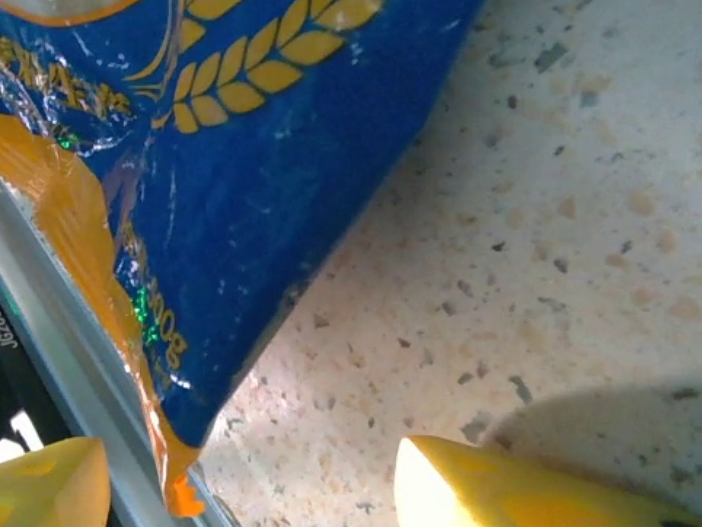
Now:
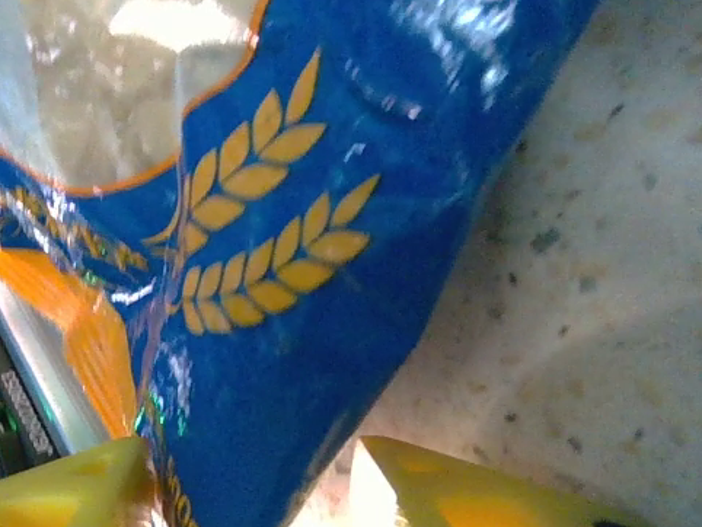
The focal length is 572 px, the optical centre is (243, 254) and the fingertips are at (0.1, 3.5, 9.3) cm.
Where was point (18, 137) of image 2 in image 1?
out of view
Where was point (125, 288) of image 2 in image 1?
[104, 139]
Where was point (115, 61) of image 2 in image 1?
out of view
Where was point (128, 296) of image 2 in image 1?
[107, 145]
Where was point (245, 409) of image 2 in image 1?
[239, 204]
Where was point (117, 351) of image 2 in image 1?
[91, 212]
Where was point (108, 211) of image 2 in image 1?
[91, 43]
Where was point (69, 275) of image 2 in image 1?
[41, 138]
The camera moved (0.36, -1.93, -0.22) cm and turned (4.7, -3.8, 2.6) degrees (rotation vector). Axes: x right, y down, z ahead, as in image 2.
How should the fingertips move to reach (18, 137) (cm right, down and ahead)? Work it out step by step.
Same point in image 1: out of view, so can't triangulate
Estimated depth ≈ 11.4 cm
Right of the camera = (x - centre x) · depth / focal length = (18 - 243) · 11.4 / 572 = -4.5 cm
Down from the camera = (y - centre y) · depth / focal length = (137 - 254) · 11.4 / 572 = -2.3 cm
Offset = (right, down, depth) - fingertips = (-4.5, -2.3, 11.4) - (0.1, 3.5, 9.3) = (-4.6, -5.8, 2.1) cm
Between the fingers? no
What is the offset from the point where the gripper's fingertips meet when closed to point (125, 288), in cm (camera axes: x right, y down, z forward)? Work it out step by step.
Same point in image 1: (104, 139)
Lens distortion: small
With the camera's turn undone = (104, 139) rotated by (-4.7, 3.8, -2.6) degrees = (141, 194)
Parallax in y = 194 - 288 = -94 px
Pixels from centre = 194 - 254 = -60 px
Depth = (focal length · move down - pixels from centre · move ahead) / parallax = (572 · (-1.93) - (-60) · (-0.22)) / (-94) = (-1103.96 - 13.2) / (-94) = -1117.16 / (-94) = 11.9 cm
Right of the camera = (x - centre x) · depth / focal length = (125 - 243) · 11.9 / 572 = -2.5 cm
Down from the camera = (y - centre y) · depth / focal length = (288 - 254) · 11.9 / 572 = 0.7 cm
Offset = (right, down, depth) - fingertips = (-2.5, 0.7, 11.9) - (0.1, 3.5, 9.3) = (-2.6, -2.8, 2.6) cm
Between the fingers? no
